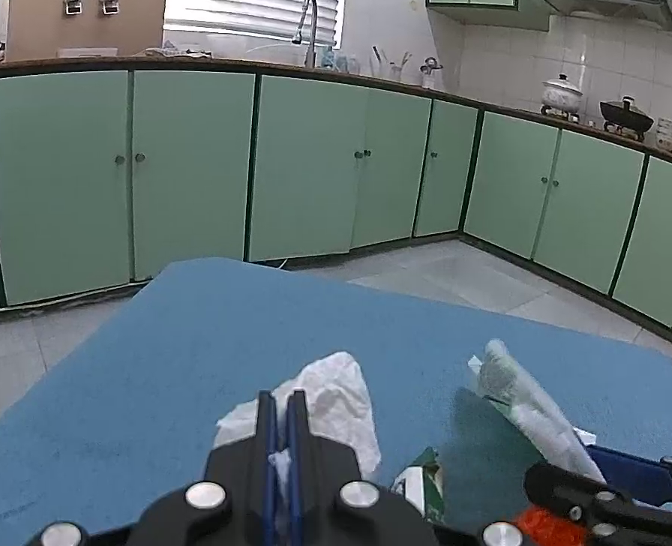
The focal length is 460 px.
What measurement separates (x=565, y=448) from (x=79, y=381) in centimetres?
29.8

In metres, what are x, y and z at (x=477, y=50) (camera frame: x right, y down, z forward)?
(0.997, -1.515, 2.796)

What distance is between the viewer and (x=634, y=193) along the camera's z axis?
1775 millimetres

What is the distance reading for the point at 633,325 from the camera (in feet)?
5.952

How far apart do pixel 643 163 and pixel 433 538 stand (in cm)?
222.2

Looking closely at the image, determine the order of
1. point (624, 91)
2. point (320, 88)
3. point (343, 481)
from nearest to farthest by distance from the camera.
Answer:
point (343, 481) → point (320, 88) → point (624, 91)

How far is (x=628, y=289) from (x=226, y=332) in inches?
82.91

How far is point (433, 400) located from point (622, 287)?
2040 mm

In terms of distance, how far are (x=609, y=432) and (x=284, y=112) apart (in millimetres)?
1479

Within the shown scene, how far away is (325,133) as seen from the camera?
169.7 cm

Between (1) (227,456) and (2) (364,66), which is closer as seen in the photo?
(1) (227,456)

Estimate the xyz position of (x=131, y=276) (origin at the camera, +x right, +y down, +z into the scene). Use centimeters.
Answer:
(-66.6, 0.6, 140.5)

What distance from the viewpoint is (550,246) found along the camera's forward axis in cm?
216.9

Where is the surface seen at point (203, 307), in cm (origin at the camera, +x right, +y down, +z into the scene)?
(-12.0, 3.1, 40.6)

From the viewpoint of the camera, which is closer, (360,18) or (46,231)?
(46,231)

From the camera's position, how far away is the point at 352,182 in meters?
1.877

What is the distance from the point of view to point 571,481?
0.149 m

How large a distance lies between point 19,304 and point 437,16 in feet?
9.210

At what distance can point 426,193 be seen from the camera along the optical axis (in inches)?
88.21

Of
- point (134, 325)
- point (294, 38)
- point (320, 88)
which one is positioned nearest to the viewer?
point (134, 325)

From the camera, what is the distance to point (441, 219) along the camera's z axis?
2.411 m

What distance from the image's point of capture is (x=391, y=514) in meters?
0.072

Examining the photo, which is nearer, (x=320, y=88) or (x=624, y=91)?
(x=320, y=88)
